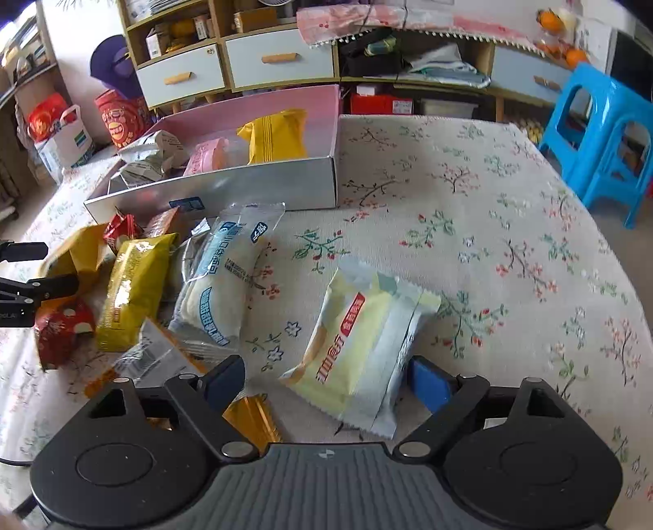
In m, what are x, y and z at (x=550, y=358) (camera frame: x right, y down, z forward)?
(0.138, 0.044, 0.147)

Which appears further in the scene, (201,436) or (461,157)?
(461,157)

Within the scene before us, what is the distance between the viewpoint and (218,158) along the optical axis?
0.26 m

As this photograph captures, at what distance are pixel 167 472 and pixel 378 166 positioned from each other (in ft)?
0.94

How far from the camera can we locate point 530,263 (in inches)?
7.63

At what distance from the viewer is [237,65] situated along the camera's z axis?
819 mm

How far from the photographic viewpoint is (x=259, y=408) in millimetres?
144

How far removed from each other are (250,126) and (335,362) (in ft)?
0.77

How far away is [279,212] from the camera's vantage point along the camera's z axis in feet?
0.74

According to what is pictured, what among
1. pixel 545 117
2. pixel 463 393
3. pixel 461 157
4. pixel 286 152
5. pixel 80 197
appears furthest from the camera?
pixel 545 117

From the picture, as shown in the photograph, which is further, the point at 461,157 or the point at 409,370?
the point at 461,157

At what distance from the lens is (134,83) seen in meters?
0.87

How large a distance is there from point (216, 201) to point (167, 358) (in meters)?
0.14

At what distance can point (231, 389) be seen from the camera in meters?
0.11

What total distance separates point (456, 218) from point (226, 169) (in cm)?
18.3

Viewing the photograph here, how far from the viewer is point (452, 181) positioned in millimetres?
257

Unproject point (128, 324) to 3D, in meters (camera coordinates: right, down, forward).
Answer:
(-0.124, 0.022, 0.159)

